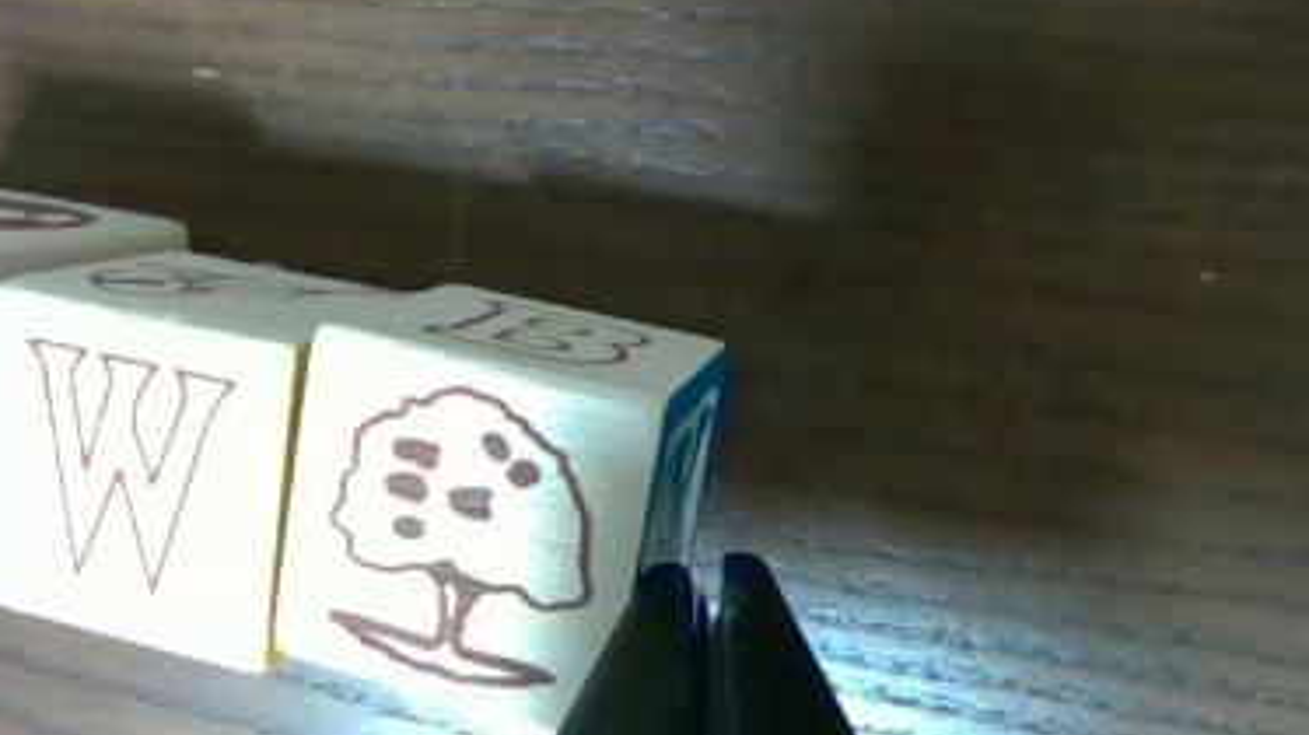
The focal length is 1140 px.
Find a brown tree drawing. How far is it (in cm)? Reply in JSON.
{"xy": [460, 509], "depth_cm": 9.1}
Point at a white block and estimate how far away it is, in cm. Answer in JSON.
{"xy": [505, 414], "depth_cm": 9.0}
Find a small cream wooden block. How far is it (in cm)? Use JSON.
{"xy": [141, 348], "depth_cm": 9.6}
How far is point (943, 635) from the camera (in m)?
0.114
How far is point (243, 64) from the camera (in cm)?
12.5
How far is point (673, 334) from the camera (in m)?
0.113
